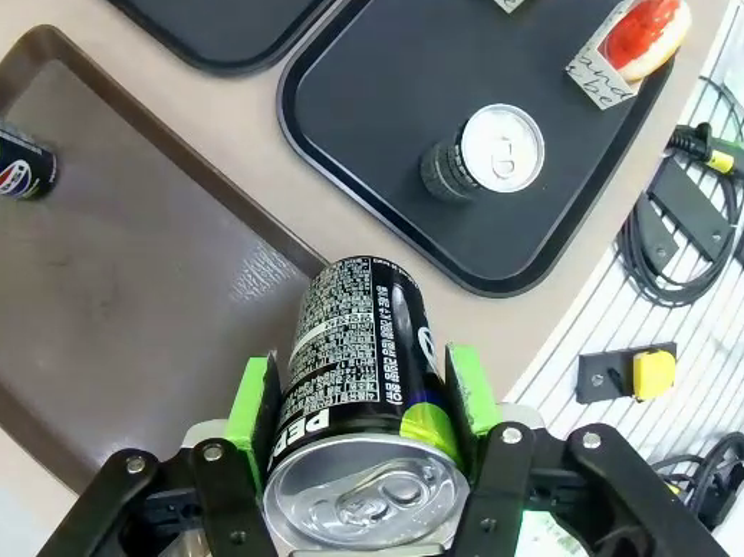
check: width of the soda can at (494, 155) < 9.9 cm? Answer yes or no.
yes
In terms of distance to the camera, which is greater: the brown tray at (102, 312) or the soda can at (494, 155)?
brown tray
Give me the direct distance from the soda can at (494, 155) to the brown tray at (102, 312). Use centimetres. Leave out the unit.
31.0
